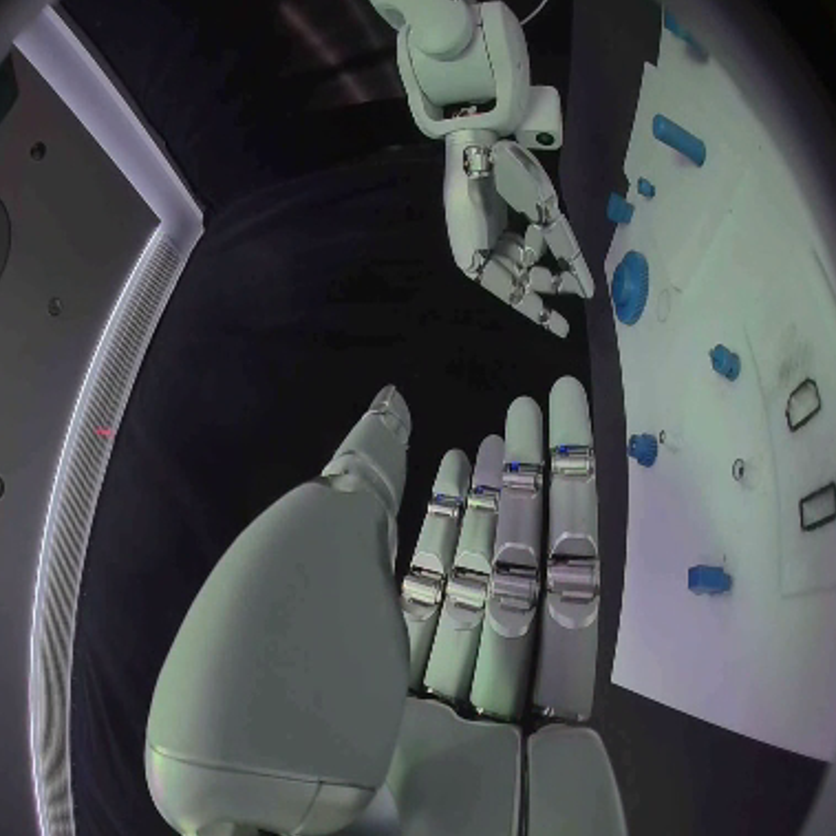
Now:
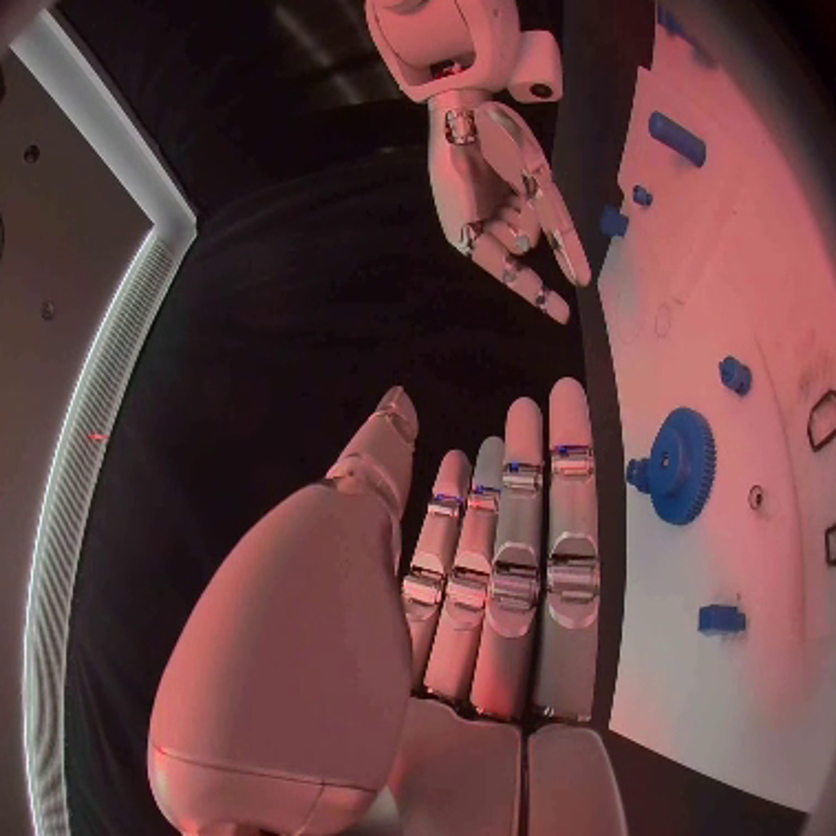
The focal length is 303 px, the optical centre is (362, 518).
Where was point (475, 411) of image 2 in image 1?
[474, 407]
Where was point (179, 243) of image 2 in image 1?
[186, 240]
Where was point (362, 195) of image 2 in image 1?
[368, 195]
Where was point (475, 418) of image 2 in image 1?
[474, 414]
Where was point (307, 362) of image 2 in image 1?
[314, 360]
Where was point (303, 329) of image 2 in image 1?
[310, 328]
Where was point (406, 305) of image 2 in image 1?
[412, 305]
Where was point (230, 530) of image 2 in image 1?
[238, 524]
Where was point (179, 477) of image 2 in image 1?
[187, 473]
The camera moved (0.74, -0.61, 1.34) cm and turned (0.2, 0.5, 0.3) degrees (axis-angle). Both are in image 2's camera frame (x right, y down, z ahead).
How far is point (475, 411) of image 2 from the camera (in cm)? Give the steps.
In image 1: (474, 407)
Lens distortion: too large to triangulate
Estimated depth ≈ 53.3 cm
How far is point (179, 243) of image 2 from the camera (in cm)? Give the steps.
In image 1: (186, 240)
Lens distortion: too large to triangulate
Estimated depth ≈ 112.7 cm
